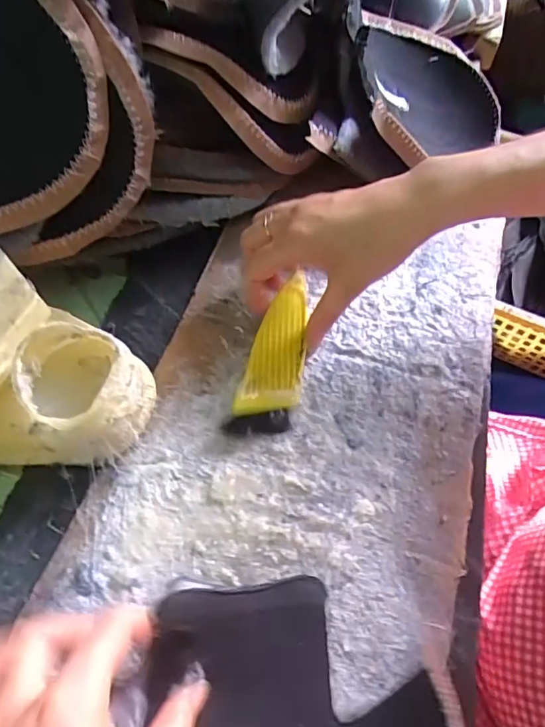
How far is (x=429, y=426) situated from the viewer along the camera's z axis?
35.3cm

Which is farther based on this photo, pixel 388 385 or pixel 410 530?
pixel 388 385

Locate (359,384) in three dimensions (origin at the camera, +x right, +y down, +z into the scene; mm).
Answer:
(62, 15, 368)

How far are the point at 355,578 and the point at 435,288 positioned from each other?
0.24 metres

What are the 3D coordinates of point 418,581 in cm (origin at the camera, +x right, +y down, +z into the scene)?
(8.7, 12.9, 30.2)

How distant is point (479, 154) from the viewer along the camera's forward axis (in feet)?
1.05

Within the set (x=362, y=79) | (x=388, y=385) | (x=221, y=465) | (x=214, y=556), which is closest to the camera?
(x=214, y=556)

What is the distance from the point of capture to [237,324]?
1.289 feet

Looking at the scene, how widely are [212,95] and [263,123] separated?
0.05 meters

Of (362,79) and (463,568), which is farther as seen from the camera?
(362,79)

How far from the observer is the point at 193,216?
417 mm

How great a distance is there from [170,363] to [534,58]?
3.366 feet

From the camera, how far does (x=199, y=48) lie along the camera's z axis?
0.35 metres

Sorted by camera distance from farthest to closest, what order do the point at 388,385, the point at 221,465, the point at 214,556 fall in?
1. the point at 388,385
2. the point at 221,465
3. the point at 214,556

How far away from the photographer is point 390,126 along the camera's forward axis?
38.6 centimetres

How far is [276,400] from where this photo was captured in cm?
34.4

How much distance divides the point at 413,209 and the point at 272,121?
15.0cm

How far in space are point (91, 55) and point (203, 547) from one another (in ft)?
1.00

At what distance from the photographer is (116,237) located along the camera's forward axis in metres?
0.41

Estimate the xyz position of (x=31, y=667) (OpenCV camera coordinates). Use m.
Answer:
(-0.102, 0.129, 0.217)

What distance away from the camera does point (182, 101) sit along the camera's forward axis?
1.326 ft

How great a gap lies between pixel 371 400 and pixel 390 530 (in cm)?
8.9
